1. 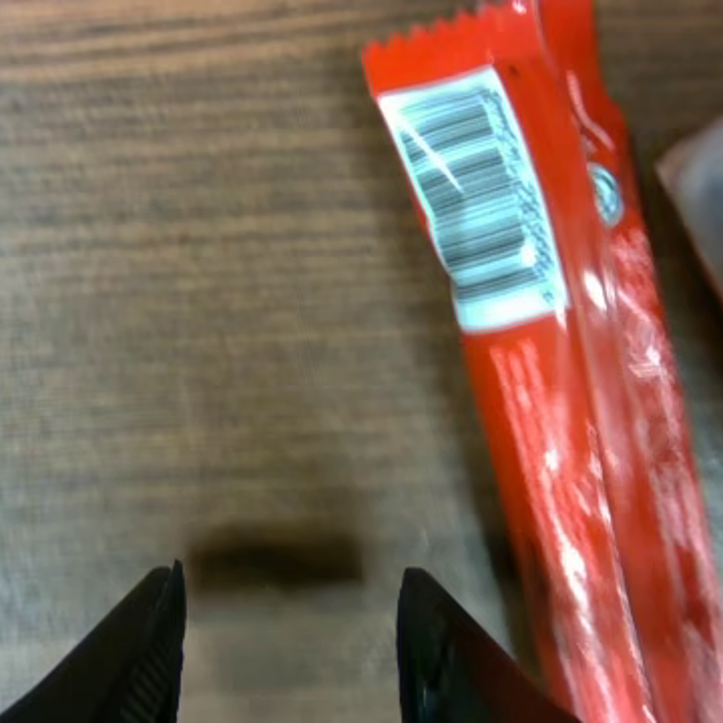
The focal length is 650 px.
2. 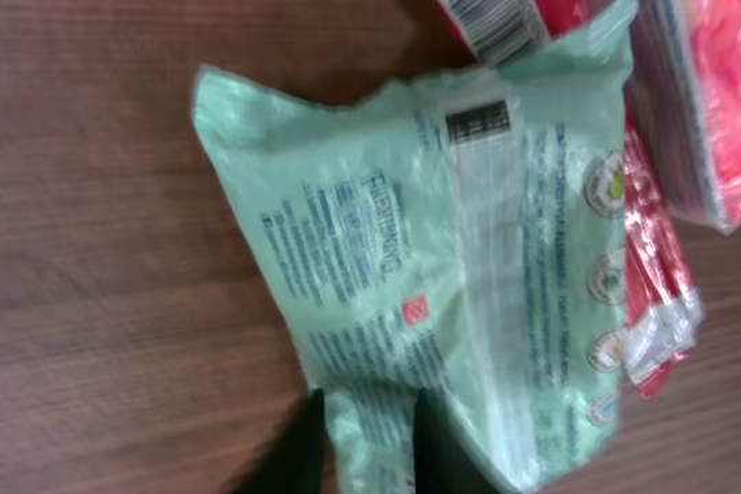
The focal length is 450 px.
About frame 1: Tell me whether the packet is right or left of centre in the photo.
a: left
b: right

b

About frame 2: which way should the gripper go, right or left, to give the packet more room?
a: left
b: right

a

